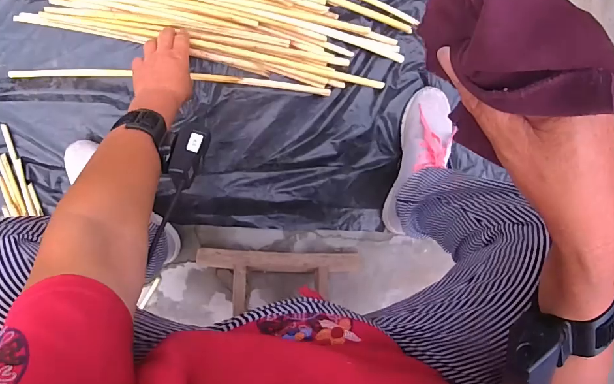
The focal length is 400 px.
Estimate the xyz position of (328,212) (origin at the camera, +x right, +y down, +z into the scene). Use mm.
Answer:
(38, 35, 700)

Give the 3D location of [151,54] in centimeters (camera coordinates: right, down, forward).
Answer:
(-20.3, -18.2, 48.2)

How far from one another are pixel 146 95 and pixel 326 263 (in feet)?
1.443

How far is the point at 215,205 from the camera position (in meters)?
0.656

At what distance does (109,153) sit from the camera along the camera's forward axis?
316mm

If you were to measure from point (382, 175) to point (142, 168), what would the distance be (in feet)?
1.479

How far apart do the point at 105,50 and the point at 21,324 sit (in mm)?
509

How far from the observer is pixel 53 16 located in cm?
49.6

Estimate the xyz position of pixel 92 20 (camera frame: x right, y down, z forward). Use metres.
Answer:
(-0.324, -0.266, 0.515)

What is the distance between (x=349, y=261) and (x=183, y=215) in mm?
312

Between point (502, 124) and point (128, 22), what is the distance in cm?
55.7

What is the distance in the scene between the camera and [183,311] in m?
0.713

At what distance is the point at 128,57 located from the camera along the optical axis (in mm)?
564

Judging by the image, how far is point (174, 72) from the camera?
18.00 inches

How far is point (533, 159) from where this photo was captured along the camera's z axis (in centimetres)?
16.1

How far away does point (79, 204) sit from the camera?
266 mm

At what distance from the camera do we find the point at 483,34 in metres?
0.135
